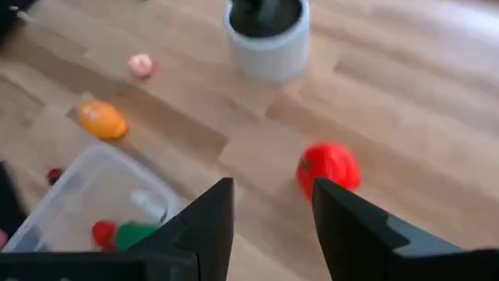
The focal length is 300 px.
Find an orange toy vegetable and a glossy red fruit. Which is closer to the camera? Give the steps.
Orange toy vegetable: pixel (103, 122), depth ≈ 37.0 cm
Glossy red fruit: pixel (327, 162), depth ≈ 27.6 cm
Compare the depths: 27.6 < 37.0
Closer: glossy red fruit
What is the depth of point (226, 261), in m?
0.089
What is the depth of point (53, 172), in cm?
37.7
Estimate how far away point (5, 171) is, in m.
0.401
